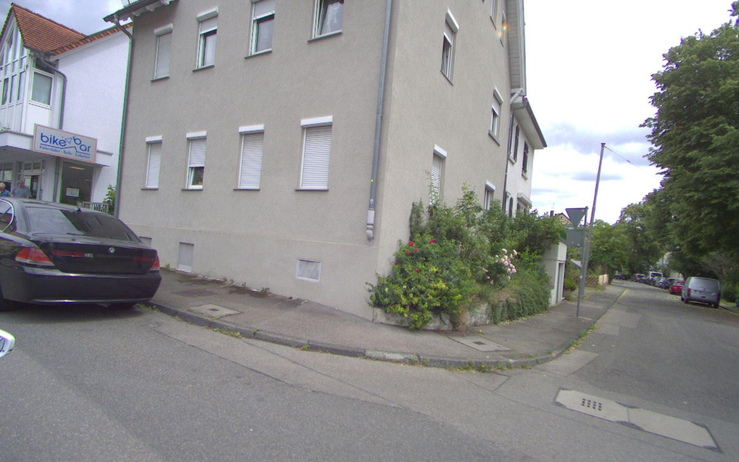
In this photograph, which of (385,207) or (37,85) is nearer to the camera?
(385,207)

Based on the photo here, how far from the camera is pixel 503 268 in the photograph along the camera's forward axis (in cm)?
936

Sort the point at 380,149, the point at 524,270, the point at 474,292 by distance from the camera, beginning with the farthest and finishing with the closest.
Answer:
the point at 524,270 → the point at 474,292 → the point at 380,149

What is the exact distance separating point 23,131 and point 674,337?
22.6 metres

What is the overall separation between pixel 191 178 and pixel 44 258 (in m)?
5.52

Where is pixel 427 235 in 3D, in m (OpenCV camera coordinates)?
(1.05, -0.11, 7.14)

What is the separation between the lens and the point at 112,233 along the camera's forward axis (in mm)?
5628

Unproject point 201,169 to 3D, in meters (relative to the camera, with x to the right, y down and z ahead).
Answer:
(-4.89, -1.98, 10.94)

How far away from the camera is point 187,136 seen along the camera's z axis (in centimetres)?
973

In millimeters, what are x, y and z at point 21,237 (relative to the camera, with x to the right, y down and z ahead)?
(-4410, -47, 4793)

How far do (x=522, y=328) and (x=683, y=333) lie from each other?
6.54 metres

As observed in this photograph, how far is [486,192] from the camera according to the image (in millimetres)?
12782

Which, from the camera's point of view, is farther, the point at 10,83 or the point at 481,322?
the point at 10,83

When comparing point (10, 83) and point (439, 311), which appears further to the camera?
point (10, 83)

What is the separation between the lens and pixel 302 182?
785 centimetres

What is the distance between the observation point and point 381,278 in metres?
6.71

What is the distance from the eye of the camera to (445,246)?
292 inches

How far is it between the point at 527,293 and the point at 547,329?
2.21 metres

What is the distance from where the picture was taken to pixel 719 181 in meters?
18.9

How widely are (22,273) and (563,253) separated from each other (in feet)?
59.2

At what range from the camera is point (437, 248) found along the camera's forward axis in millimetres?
7275

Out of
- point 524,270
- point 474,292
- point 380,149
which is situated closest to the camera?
point 380,149

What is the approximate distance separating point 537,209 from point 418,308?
34.1 feet
